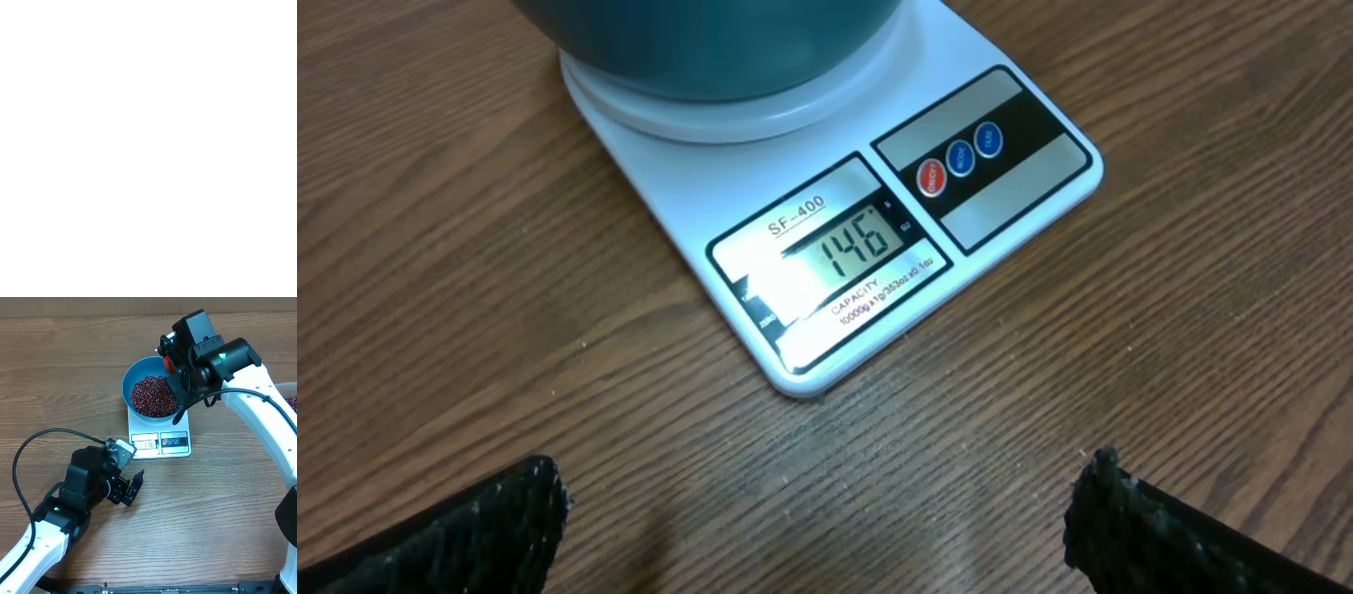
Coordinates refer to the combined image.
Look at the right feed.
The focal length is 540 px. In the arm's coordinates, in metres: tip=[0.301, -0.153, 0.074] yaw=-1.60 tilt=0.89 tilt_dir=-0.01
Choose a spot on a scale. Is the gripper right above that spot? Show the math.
Scale: pixel (842, 248)
Spot straight below the gripper: (831, 513)
Error right in the image ≈ 0.005 m
Error up in the image ≈ 0.084 m
Image right, in the arm's axes = (cos(yaw), sin(yaw)) = (cos(-1.60), sin(-1.60)) = (-0.029, -1.000)
Image up, in the arm's axes = (-sin(yaw), cos(yaw)) = (1.000, -0.029)
Move = error right × image right + error up × image up = 0.005 × (-0.029, -1.000) + 0.084 × (1.000, -0.029) = (0.084, -0.007) m
Goal = tip + move = (0.301, -0.153) + (0.084, -0.007) = (0.385, -0.160) m
Distance to move = √(0.084² + (-0.007)²) = 0.084 m
Lined up (within 0.02 m)? 0.084 ≥ 0.02, so no
